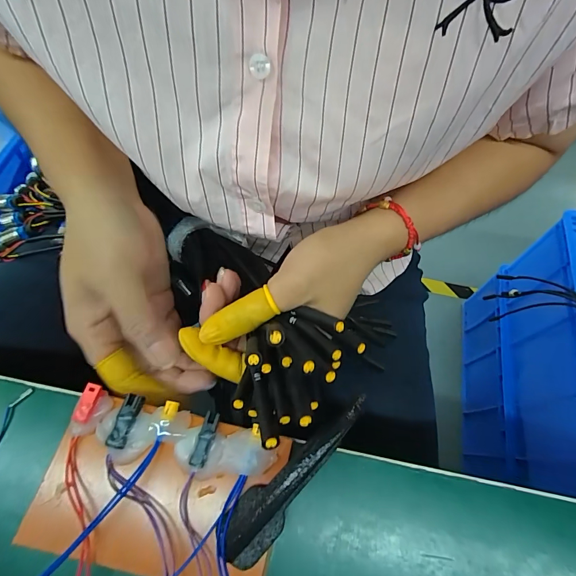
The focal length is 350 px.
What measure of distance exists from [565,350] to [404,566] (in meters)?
0.559

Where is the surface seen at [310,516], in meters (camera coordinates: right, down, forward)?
(0.013, 0.121, 0.194)

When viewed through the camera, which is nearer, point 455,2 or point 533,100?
point 455,2

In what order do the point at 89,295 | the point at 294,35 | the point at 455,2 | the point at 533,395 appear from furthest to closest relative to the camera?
the point at 533,395 > the point at 89,295 > the point at 294,35 > the point at 455,2

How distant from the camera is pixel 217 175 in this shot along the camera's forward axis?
229 millimetres

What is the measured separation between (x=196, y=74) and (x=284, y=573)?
10.53 inches

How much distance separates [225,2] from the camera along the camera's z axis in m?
0.174

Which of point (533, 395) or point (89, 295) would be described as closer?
point (89, 295)

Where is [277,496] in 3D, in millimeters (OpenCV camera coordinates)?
(-4, 92, 163)

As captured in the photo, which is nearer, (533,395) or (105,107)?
(105,107)

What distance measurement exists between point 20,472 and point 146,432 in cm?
7.1

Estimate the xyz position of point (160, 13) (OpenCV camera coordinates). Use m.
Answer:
(-0.063, -0.138, 0.176)

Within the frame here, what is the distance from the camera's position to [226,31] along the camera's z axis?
0.182m

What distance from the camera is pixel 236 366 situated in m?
0.223

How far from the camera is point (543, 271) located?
0.643 m

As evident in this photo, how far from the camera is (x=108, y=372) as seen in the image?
0.240 meters

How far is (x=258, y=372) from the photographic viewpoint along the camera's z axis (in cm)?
19.9

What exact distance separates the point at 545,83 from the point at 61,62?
28.8 centimetres

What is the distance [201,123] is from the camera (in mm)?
214

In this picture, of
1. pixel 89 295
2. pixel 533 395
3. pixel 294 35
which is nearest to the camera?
pixel 294 35

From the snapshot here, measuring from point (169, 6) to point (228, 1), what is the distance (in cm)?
2.9

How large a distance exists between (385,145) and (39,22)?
18.9cm

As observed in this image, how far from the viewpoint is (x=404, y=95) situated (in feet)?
0.588
